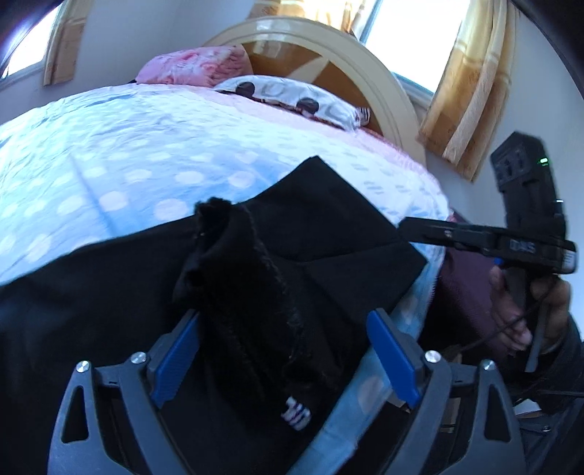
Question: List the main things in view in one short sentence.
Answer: A dark garment, a bed with pillows and a headboard, curtains, and two robot grippers are in view.

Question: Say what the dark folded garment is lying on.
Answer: on the bed

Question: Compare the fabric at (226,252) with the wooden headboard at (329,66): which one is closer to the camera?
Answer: The fabric.

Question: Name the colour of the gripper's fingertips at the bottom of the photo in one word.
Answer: Blue

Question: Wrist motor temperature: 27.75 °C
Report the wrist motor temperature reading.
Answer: 27.75 °C

